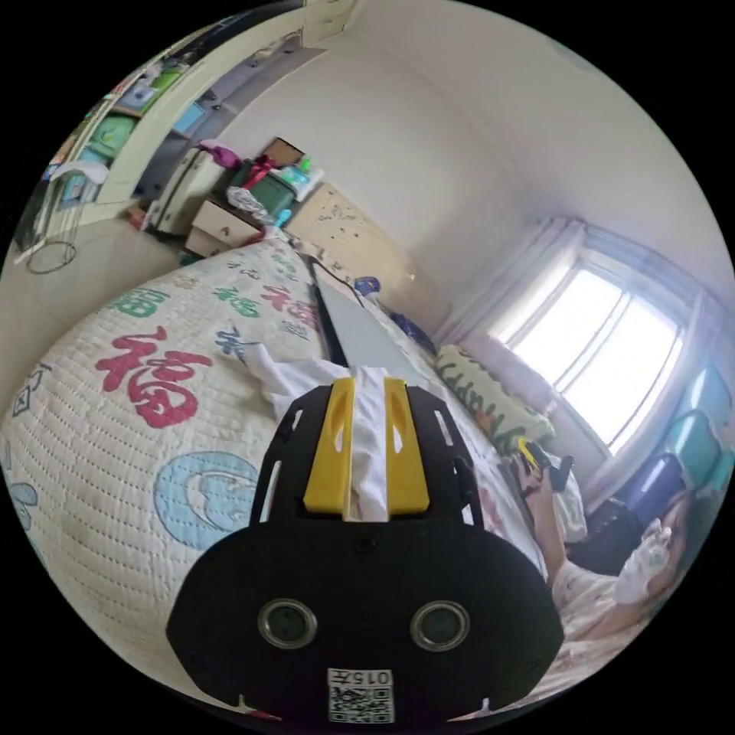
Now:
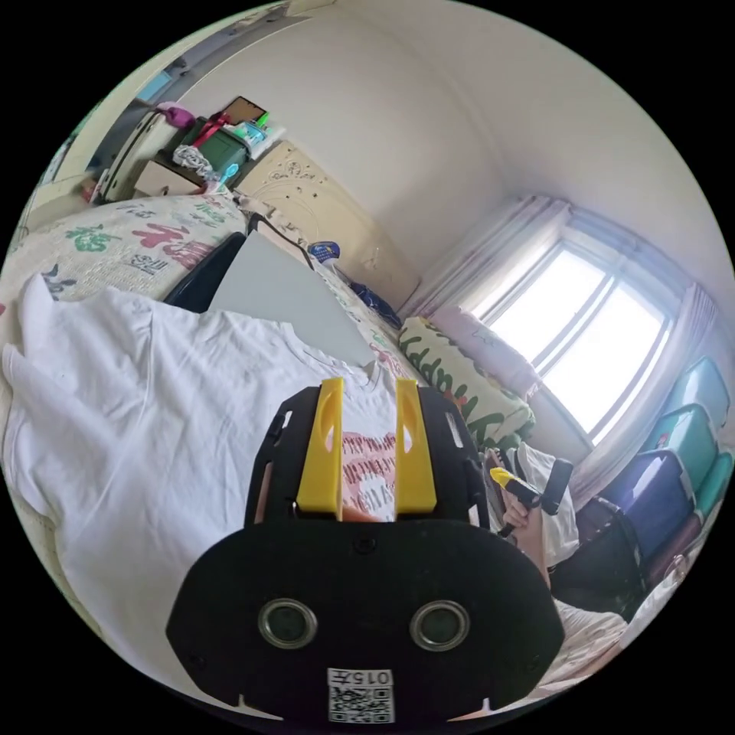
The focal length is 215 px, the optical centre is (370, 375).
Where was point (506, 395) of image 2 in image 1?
[528, 411]
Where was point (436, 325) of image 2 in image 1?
[468, 351]
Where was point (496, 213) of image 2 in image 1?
[518, 239]
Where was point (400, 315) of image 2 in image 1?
[433, 340]
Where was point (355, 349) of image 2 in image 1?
[413, 380]
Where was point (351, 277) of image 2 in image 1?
[390, 308]
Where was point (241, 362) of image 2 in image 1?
[374, 394]
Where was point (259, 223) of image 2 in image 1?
[314, 265]
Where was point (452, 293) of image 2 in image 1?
[481, 319]
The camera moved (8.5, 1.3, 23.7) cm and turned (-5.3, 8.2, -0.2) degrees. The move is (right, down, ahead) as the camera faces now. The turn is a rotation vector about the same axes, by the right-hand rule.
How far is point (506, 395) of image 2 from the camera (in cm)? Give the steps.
Match in image 1: (528, 411)
Lens distortion: too large to triangulate
Depth by eye ≈ 94.5 cm
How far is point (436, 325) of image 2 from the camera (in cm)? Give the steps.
Match in image 1: (468, 351)
Lens distortion: small
Without the rotation = (468, 351) rotated by (5.3, -8.2, 0.2) degrees = (434, 333)
Disparity in y = 333 − 325 = 8 px, too small to triangulate
Depth by eye ≈ 150.4 cm
